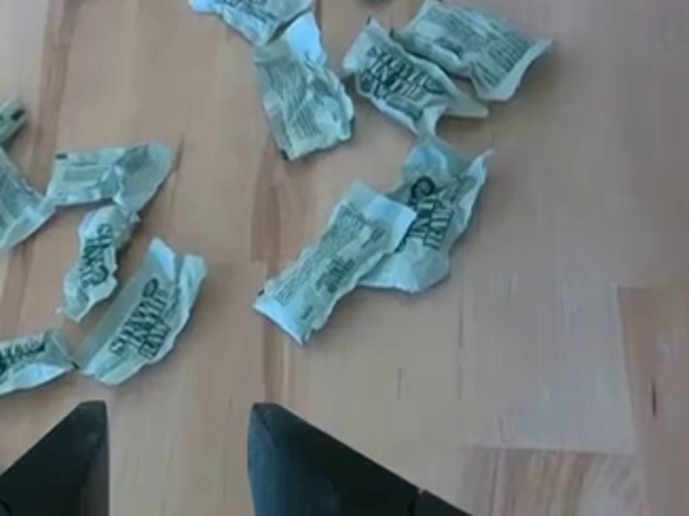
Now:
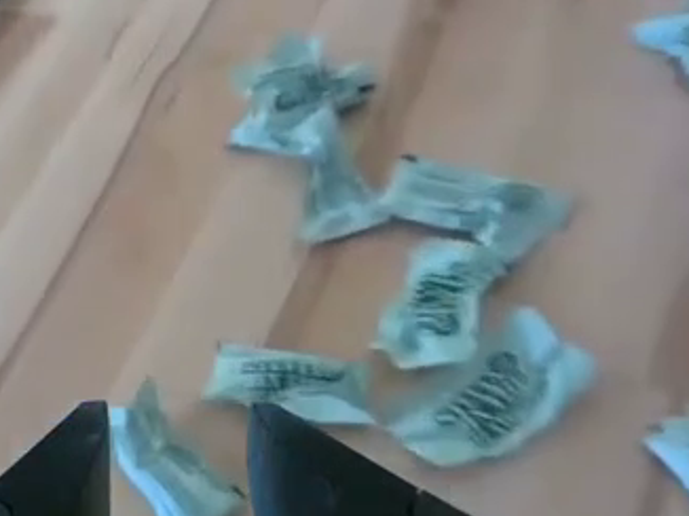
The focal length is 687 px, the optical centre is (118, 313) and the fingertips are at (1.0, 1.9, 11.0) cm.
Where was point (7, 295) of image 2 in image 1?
out of view
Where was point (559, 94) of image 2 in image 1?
[153, 68]
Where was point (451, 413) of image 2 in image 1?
[120, 341]
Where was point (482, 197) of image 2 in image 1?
[110, 168]
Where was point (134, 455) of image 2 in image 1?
out of view
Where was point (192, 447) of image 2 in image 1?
out of view
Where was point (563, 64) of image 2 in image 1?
[152, 44]
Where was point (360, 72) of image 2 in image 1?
[13, 104]
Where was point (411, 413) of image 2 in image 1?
[95, 353]
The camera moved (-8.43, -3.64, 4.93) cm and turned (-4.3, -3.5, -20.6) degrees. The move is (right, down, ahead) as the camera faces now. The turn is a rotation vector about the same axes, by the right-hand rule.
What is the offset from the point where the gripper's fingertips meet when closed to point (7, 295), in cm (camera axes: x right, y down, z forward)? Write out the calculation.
Match in image 1: out of view, so can't triangulate
Depth ≈ 29.0 cm
Right of the camera = (x − centre x) × depth ÷ focal length = (7 − 118) × 29.0 ÷ 687 = -4.7 cm
Down from the camera = (y − centre y) × depth ÷ focal length = (295 − 313) × 29.0 ÷ 687 = -0.8 cm
Offset = (right, down, depth) − fingertips = (-4.7, -0.8, 29.0) − (1.0, 1.9, 11.0) = (-5.7, -2.7, 18.0) cm
Between the fingers? no
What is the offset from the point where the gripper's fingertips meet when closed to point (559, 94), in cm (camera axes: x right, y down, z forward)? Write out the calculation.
Match in image 1: (153, 68)
Lens distortion: small
Without the rotation = (153, 68) rotated by (4.3, 3.5, 20.6) degrees = (293, 44)
Parallax in x = 293 − 559 = -266 px
Pixels from centre = 293 − 118 = 175 px
Depth = (focal length × move right − pixels from centre × move ahead) ÷ parallax = (687 × (-8.43) − 175 × 4.93) ÷ (-266) = (-5791.41 − 862.75) ÷ (-266) = -6654.16 ÷ (-266) = 25.0 cm
Right of the camera ≈ 16.3 cm
Down from the camera ≈ -8.1 cm
Offset = (right, down, depth) − fingertips = (16.3, -8.1, 25.0) − (1.0, 1.9, 11.0) = (15.3, -10.0, 14.0) cm
Between the fingers? no
